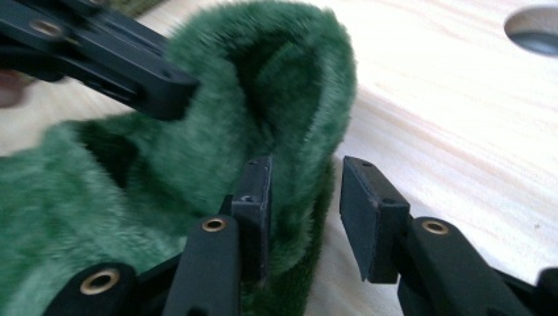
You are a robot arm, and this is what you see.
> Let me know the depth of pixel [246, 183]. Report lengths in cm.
7.8 centimeters.
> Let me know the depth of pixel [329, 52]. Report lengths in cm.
11.0 centimeters.
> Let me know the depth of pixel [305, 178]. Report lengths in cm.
10.7 centimeters.
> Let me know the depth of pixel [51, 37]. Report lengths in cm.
8.8 centimeters.
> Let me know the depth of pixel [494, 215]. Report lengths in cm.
12.6 centimeters.
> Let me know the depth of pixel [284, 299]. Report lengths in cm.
10.2 centimeters.
